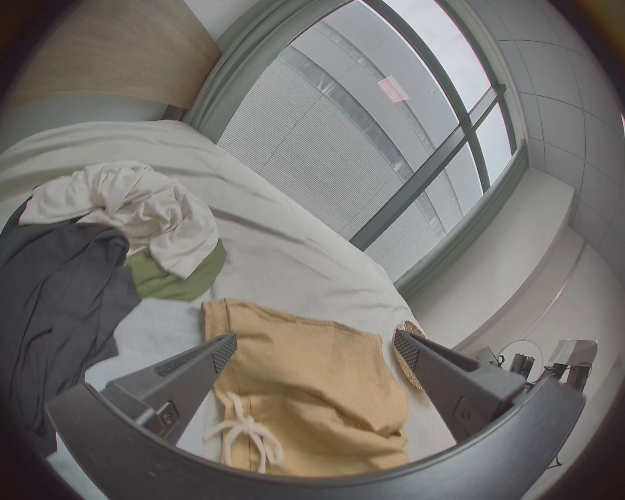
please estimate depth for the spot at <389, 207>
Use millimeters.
Around 1364 mm.
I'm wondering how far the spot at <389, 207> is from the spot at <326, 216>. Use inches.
Around 22.1 in.
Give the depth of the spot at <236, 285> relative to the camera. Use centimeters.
Around 28.5 cm.
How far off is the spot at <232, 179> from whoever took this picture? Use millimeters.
Around 597 mm.
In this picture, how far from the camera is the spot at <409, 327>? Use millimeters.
Around 567 mm.
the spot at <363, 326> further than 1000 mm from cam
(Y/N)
N.
